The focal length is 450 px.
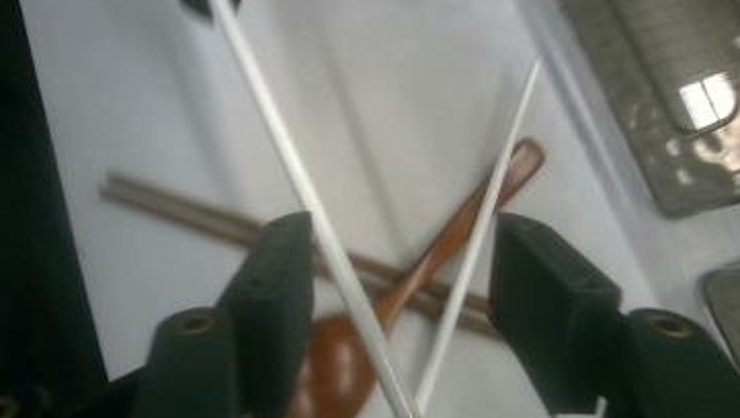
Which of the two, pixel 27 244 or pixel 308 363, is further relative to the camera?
pixel 27 244

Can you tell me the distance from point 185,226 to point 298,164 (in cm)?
5.6

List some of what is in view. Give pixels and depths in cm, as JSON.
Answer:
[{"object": "held chopstick", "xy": [296, 173], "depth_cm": 20.1}, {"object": "wooden spoon", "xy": [339, 363], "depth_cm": 17.0}]

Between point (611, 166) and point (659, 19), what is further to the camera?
point (611, 166)

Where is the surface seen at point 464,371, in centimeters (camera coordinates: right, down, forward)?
(4.1, 7.2, 19.5)

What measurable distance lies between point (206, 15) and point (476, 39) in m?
0.141

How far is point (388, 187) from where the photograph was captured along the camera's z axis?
20.9cm

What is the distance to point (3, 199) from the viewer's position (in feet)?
0.663

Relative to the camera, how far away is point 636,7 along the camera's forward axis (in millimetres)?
201

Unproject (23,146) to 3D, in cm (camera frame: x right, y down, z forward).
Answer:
(-16.1, -2.9, 20.3)

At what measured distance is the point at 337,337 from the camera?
173 mm

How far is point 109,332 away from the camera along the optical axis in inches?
6.98

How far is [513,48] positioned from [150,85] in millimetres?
182

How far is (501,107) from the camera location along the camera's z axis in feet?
0.745

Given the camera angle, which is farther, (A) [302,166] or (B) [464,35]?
(B) [464,35]

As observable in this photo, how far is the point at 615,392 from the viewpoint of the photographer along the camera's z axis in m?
0.068

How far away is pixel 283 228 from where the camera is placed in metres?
0.095

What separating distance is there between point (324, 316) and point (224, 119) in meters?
0.101
